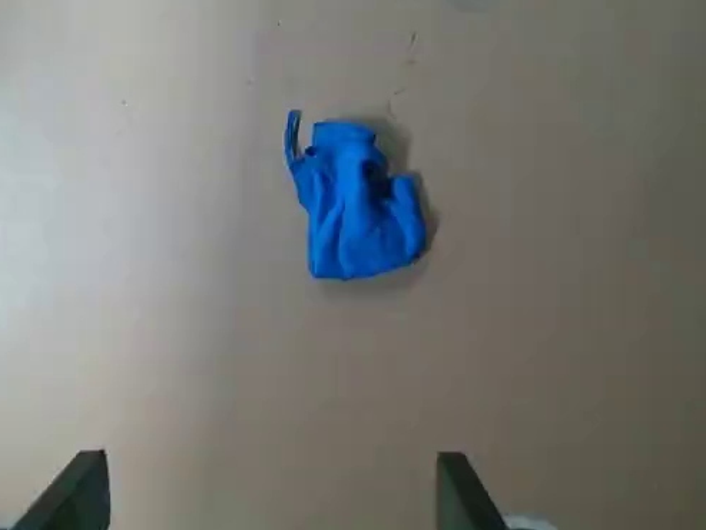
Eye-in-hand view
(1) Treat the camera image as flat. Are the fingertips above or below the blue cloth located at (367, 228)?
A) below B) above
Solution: A
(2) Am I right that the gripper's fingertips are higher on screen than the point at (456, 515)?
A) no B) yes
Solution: B
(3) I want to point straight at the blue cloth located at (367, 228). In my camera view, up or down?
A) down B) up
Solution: B
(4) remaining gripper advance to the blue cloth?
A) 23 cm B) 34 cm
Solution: B
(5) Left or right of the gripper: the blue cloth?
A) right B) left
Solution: A
